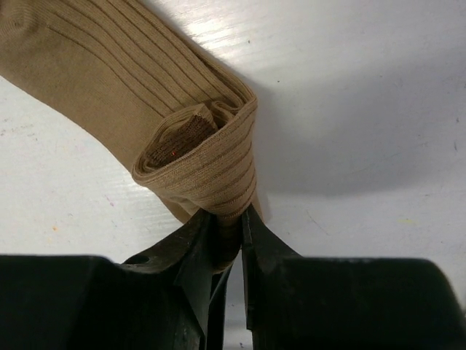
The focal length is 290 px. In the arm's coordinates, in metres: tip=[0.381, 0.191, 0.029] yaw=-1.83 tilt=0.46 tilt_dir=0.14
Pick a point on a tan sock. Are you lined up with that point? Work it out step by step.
Tan sock: at (103, 61)
Where the gripper would land: (228, 209)
Gap right in the picture ≈ -0.063 m
Gap up in the picture ≈ 0.071 m
Picture right, in the arm's axes = (cos(yaw), sin(yaw)) = (cos(-1.83), sin(-1.83)) = (-0.256, -0.967)
Picture up, in the arm's axes = (-sin(yaw), cos(yaw)) = (0.967, -0.256)
Move = gap right × picture right + gap up × picture up = -0.063 × (-0.256, -0.967) + 0.071 × (0.967, -0.256) = (0.085, 0.043) m
New position = tip + move = (0.381, 0.191) + (0.085, 0.043) = (0.466, 0.234) m
Distance to move = √(0.085² + 0.043²) = 0.095 m
Lined up (within 0.02 m)? 0.095 ≥ 0.02, so no
